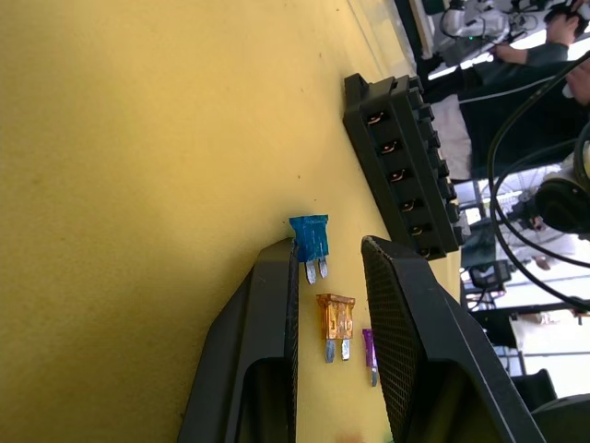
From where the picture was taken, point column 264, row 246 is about 4in away.
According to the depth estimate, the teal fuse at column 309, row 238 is 4in from the camera.
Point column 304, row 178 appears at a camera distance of 5in.
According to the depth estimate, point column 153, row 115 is 3in from the camera.
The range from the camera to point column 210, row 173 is 3in.
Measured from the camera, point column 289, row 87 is 5in away.
